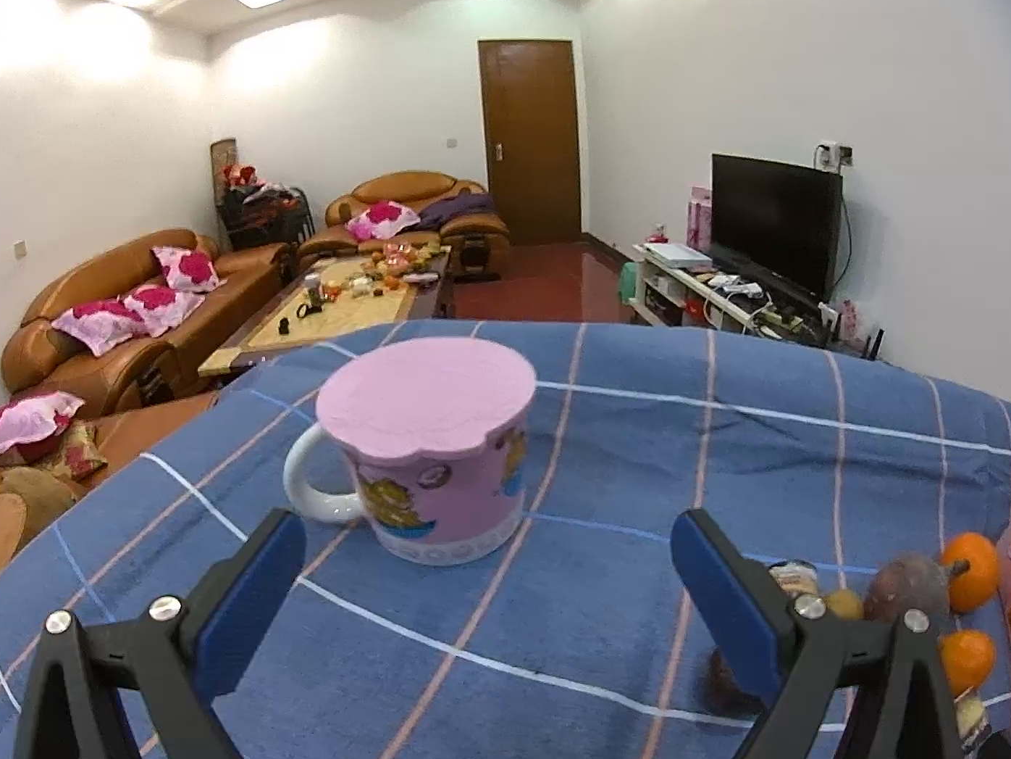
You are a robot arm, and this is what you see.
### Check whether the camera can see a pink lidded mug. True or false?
true

